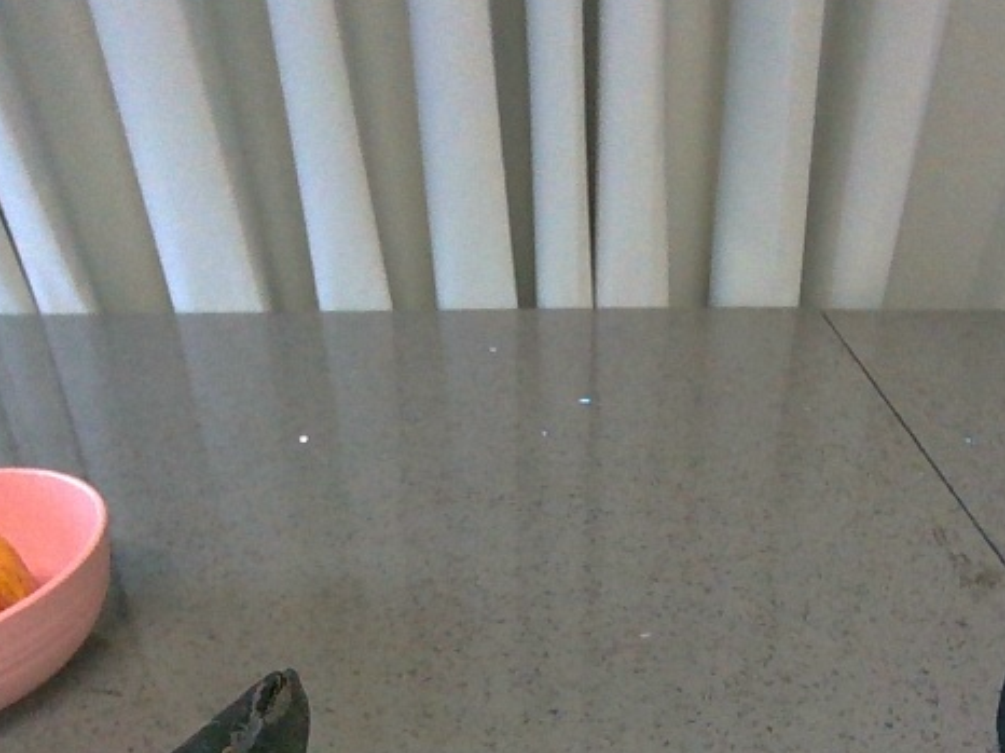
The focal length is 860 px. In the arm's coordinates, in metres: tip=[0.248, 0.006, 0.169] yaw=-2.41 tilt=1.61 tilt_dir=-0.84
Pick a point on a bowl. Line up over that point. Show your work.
Bowl: pixel (14, 661)
Where the gripper would land: below the picture
Gap right in the picture ≈ -0.196 m
Gap up in the picture ≈ 0.149 m
Picture right, in the arm's axes = (cos(yaw), sin(yaw)) = (cos(-2.41), sin(-2.41)) = (-0.744, -0.668)
Picture up, in the arm's axes = (-sin(yaw), cos(yaw)) = (0.668, -0.744)
Move = gap right × picture right + gap up × picture up = -0.196 × (-0.744, -0.668) + 0.149 × (0.668, -0.744) = (0.245, 0.020) m
New position = tip + move = (0.248, 0.006) + (0.245, 0.020) = (0.493, 0.026) m
Distance to move = √(0.245² + 0.020²) = 0.246 m
Lined up before the move (within 0.02 m)? 0.246 ≥ 0.02, so no
